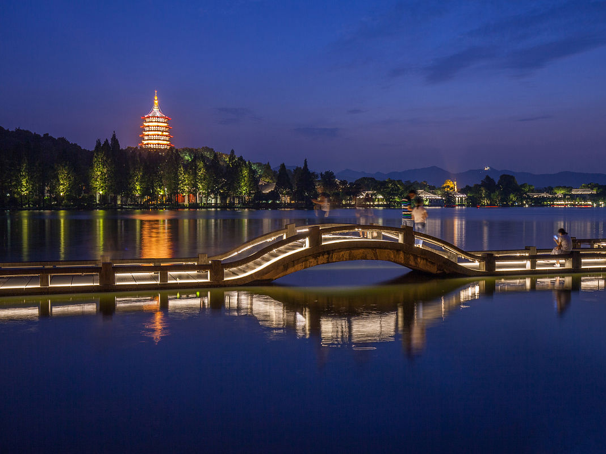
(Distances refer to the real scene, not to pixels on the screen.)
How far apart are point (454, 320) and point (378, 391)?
6.14m

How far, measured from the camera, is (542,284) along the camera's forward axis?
20.4 metres

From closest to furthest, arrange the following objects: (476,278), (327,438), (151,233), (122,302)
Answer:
(327,438)
(122,302)
(476,278)
(151,233)

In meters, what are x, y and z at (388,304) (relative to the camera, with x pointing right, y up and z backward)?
(2.73, -2.47, -16.26)

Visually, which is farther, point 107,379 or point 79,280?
point 79,280

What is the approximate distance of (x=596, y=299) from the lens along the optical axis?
57.3ft

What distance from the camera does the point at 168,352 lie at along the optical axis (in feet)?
35.9

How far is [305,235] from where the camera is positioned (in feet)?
64.5

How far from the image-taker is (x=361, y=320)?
45.5 feet

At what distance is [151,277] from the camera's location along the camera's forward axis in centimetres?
1933

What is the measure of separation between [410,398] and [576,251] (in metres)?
17.8

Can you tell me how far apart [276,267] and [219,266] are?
7.23 feet

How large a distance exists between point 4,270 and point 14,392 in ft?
30.7

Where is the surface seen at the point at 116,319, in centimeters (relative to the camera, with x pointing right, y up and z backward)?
(-506, -250, -1372)

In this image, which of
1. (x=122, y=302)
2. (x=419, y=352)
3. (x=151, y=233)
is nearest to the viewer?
(x=419, y=352)

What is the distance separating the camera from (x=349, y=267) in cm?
2665

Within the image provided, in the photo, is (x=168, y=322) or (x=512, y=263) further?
(x=512, y=263)

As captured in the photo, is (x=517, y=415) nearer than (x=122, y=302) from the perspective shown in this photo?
Yes

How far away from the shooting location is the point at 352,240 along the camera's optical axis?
20.3 m

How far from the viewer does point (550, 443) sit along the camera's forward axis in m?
7.28

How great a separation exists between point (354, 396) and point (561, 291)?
13345 mm

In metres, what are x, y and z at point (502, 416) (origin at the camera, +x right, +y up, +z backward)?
(3.15, -2.99, -8.08)

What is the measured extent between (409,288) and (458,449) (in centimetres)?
1269
